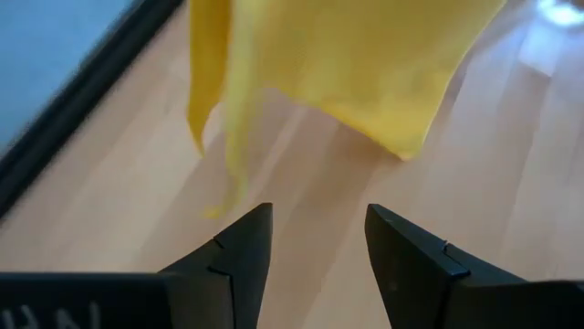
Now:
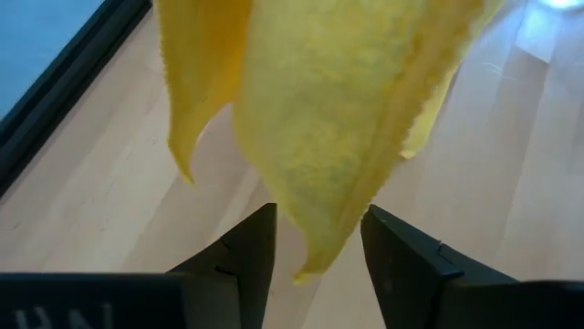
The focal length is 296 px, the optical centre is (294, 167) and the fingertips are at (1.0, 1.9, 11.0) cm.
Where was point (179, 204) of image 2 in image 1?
[190, 201]
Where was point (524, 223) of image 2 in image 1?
[523, 228]
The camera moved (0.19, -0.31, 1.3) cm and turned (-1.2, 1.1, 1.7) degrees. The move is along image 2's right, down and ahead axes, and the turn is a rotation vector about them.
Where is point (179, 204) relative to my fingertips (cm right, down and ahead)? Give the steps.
In image 1: (190, 201)
Lens distortion: small
Corrected for the turn = (190, 201) rotated by (1.2, -1.1, -1.7) degrees = (185, 198)
Shift in x = 185 - 179 = 6 px, too small to triangulate
Depth ≈ 23.1 cm
Right of the camera = (x - centre x) · depth / focal length = (179 - 294) · 23.1 / 296 = -9.0 cm
Down from the camera = (y - centre y) · depth / focal length = (204 - 167) · 23.1 / 296 = 2.9 cm
Offset = (right, down, depth) - fingertips = (-9.0, 2.9, 23.1) - (1.0, 1.9, 11.0) = (-10.0, 1.0, 12.1) cm
Would the fingertips close on that exact spot? no
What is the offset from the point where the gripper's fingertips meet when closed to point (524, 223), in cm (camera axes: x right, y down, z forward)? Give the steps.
In image 1: (523, 228)
Lens distortion: small
Corrected for the turn = (523, 228) rotated by (1.2, -1.1, -1.7) degrees = (515, 214)
Shift in x = 515 - 524 = -9 px, too small to triangulate
Depth ≈ 27.3 cm
Right of the camera ≈ 21.5 cm
Down from the camera ≈ 5.2 cm
Offset = (right, down, depth) - fingertips = (21.5, 5.2, 27.3) - (1.0, 1.9, 11.0) = (20.5, 3.3, 16.3) cm
Would the fingertips close on that exact spot? no
